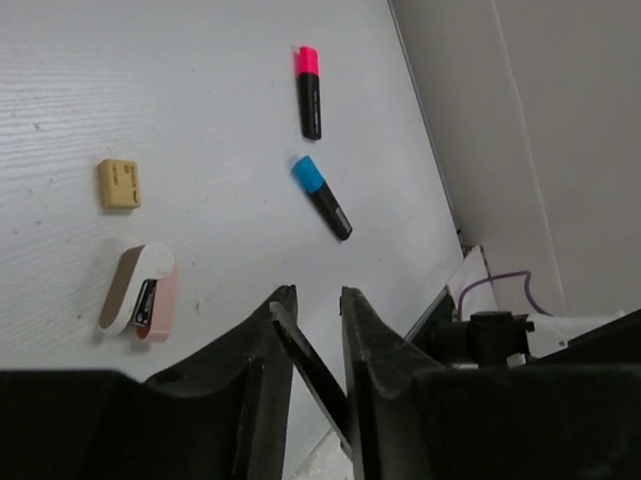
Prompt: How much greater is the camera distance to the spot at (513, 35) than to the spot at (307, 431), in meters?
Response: roughly 0.284 m

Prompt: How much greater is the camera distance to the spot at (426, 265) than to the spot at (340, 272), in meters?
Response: roughly 0.176 m

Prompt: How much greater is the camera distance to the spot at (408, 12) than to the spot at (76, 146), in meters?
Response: roughly 0.483 m

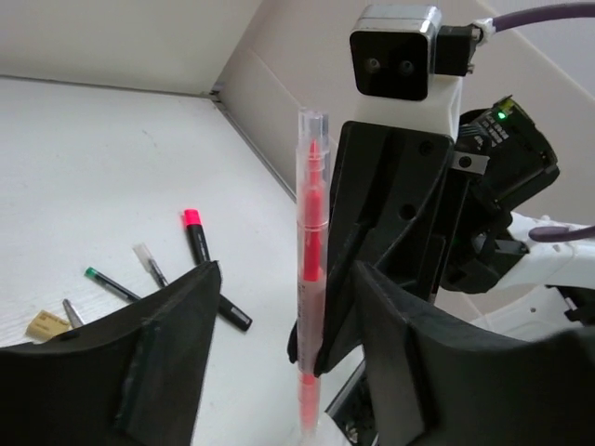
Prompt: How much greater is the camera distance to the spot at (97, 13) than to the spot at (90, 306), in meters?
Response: roughly 0.171 m

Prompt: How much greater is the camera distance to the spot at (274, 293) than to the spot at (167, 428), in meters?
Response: roughly 0.541 m

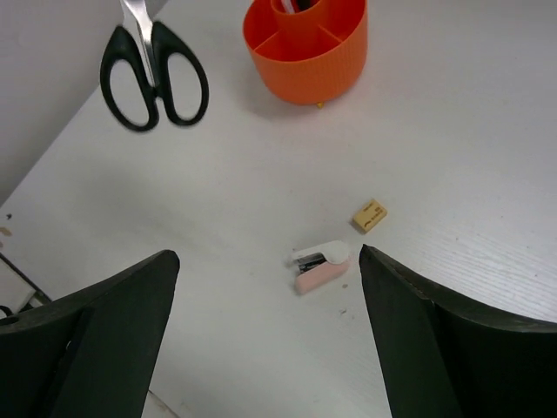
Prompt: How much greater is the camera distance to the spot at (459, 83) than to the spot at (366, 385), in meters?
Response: roughly 0.095 m

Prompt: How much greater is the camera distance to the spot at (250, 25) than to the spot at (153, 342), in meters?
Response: roughly 0.305 m

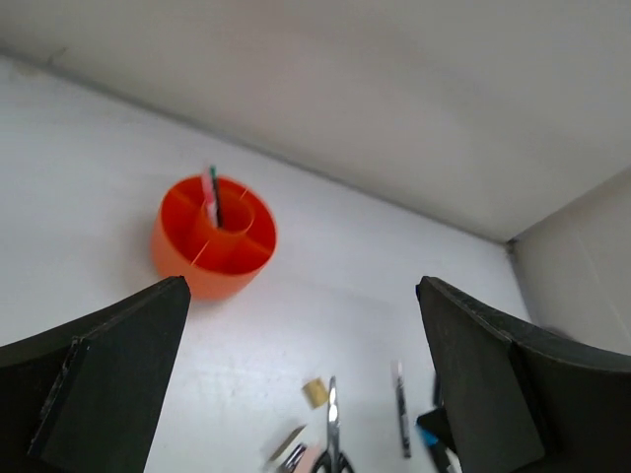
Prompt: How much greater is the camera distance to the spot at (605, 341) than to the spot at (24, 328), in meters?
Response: roughly 0.393 m

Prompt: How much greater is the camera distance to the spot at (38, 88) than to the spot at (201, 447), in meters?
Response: roughly 0.125 m

